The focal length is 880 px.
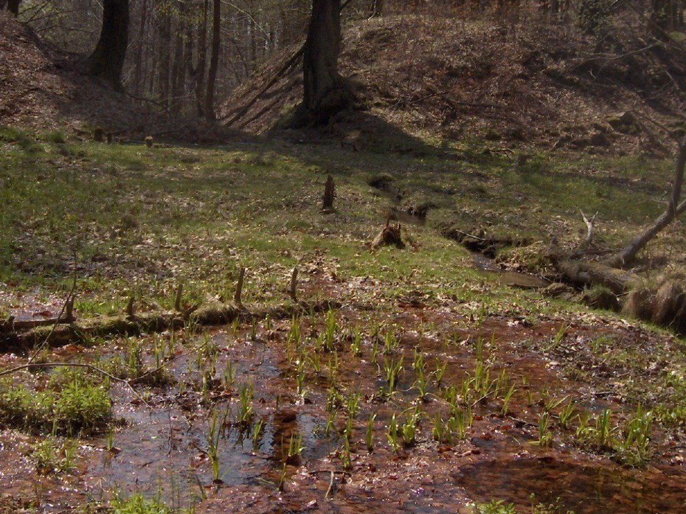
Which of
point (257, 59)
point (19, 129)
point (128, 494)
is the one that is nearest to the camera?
point (128, 494)

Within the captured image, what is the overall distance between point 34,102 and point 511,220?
467 inches

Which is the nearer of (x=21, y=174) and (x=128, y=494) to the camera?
(x=128, y=494)

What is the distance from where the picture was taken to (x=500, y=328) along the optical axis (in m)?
10.1

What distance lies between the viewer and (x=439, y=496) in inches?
238

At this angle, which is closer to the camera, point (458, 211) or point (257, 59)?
point (458, 211)

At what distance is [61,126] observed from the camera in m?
19.9

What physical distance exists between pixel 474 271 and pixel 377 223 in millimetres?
2641

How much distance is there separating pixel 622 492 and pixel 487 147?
18506mm

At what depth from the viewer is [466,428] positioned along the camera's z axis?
281 inches

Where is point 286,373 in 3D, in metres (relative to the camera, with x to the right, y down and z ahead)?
(-0.52, 1.06, 8.14)

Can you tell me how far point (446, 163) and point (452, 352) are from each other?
1288 cm

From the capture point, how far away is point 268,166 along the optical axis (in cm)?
1905

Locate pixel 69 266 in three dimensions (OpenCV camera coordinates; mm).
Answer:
(-3272, 109, 10424)

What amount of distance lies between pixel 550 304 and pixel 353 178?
821 cm

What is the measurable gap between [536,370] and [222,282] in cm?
382

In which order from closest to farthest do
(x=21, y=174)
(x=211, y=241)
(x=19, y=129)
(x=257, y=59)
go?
1. (x=211, y=241)
2. (x=21, y=174)
3. (x=19, y=129)
4. (x=257, y=59)

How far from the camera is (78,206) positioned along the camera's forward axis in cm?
1315

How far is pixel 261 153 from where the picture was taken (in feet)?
67.6

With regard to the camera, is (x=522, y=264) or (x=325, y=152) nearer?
(x=522, y=264)

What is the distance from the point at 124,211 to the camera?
43.8 ft

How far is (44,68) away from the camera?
72.4ft

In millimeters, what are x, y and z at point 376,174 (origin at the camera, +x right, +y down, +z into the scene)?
(728, -1830, 19309)
